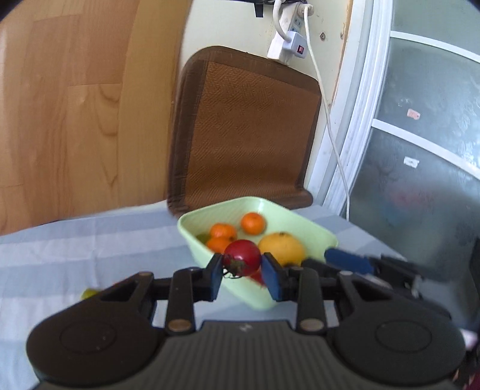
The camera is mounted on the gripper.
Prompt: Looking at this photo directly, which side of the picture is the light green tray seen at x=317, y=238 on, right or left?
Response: right

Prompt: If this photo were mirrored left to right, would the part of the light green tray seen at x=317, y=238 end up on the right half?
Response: no

